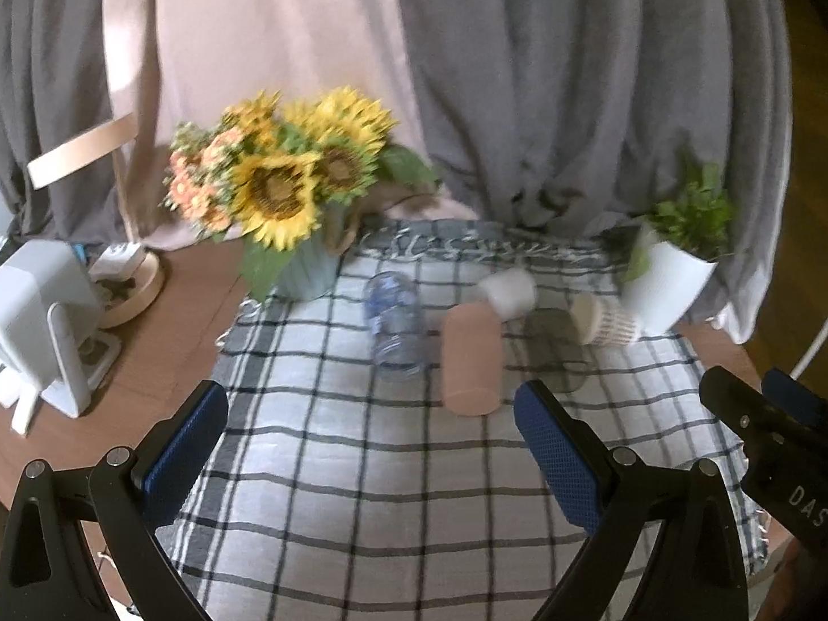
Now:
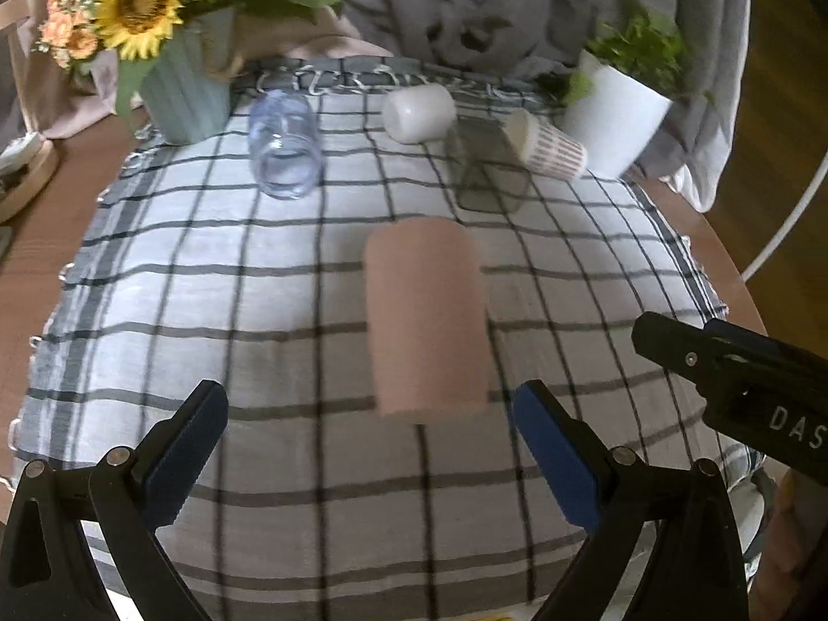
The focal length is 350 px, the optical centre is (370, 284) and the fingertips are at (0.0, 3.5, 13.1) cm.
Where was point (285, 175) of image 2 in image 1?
[398, 360]
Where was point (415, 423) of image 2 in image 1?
[487, 559]
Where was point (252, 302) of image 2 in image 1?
[375, 471]
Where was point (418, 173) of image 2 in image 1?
[502, 355]
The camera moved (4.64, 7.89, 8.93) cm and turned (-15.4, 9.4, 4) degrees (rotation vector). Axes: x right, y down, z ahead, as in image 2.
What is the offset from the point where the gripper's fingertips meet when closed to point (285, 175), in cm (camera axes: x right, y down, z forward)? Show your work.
Same point in image 1: (398, 360)
Lens distortion: too large to triangulate
Depth ≈ 30.0 cm
Right of the camera ≈ -7.7 cm
Down from the camera ≈ -9.8 cm
From the fingertips = (right, down, depth) − fingertips = (-7.7, -9.8, 30.0) − (0.0, 3.5, 13.1) = (-7.7, -13.3, 16.9) cm
Between the fingers? no
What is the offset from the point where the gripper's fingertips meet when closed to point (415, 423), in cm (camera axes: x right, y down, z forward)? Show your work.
Same point in image 1: (487, 559)
Lens distortion: too large to triangulate
Depth ≈ 19.8 cm
Right of the camera ≈ 2.7 cm
Down from the camera ≈ 8.3 cm
From the fingertips = (right, down, depth) − fingertips = (2.7, 8.3, 19.8) − (0.0, 3.5, 13.1) = (2.7, 4.8, 6.7) cm
Between the fingers? no
